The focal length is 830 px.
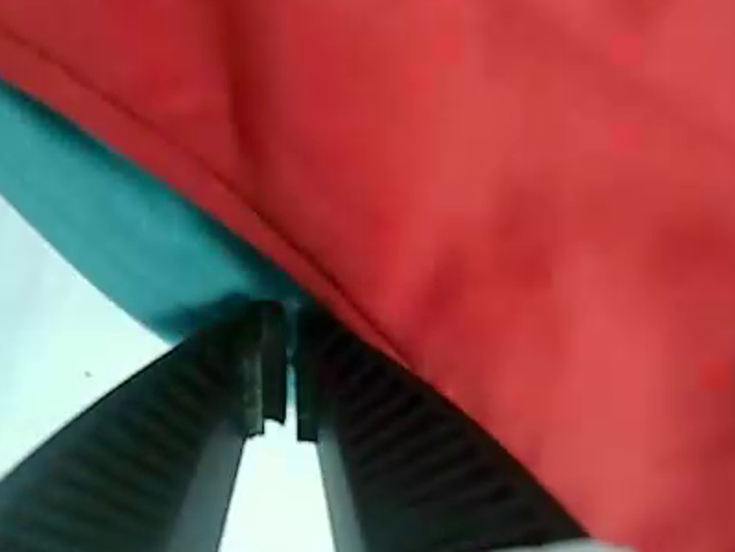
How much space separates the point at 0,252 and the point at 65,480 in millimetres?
108

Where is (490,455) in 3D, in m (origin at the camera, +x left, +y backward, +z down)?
(-0.015, -0.102, 0.021)

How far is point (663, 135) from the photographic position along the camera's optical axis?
184 millimetres

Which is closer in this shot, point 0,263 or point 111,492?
point 111,492

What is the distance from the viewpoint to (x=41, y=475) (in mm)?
93

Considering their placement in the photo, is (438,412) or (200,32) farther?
(200,32)

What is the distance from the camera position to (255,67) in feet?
0.523

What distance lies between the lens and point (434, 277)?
18.2 cm

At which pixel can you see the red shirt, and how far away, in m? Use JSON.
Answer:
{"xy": [499, 47], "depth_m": 0.170}

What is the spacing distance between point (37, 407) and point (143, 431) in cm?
11.4

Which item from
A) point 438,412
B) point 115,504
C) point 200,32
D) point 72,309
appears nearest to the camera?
point 115,504

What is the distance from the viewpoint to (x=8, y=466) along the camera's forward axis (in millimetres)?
210

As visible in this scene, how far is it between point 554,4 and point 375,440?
0.107 metres

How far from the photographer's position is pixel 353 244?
0.565ft

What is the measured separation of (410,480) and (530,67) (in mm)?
106

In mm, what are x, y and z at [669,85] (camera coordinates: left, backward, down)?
(-65, -181, -41)

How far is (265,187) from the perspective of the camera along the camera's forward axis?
0.165 m

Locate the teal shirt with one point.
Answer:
(76, 222)

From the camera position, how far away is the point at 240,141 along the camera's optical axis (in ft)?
0.534
